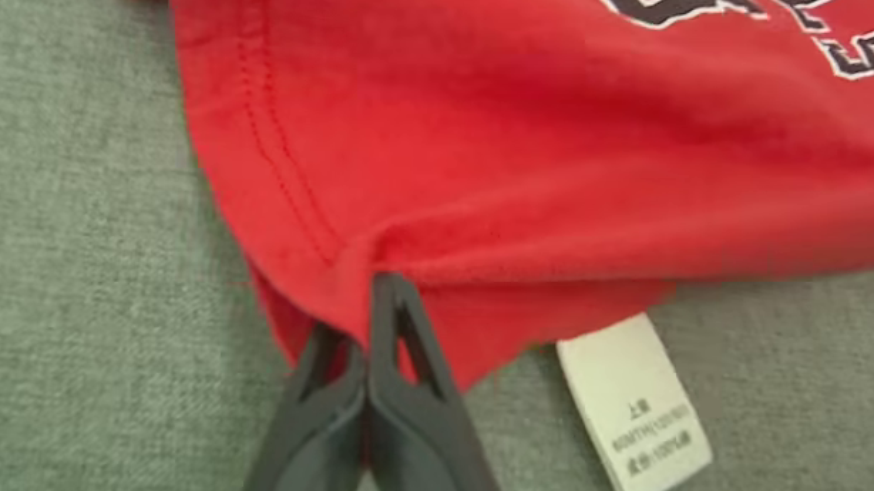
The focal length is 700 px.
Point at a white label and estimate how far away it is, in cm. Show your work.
Location: (632, 402)
Endpoints: (599, 331), (672, 487)
Size in pixels = √((672 − 599)² + (487 − 331)²) = 172 px
True size ≈ 3.1 cm
Distance from the camera = focal length × true size / size in pixels = 700 × 3.1 / 172 = 12.6 cm
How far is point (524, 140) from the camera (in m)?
0.161
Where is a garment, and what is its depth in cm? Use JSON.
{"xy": [594, 71], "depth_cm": 16.5}
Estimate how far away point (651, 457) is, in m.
0.126
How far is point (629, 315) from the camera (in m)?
0.143
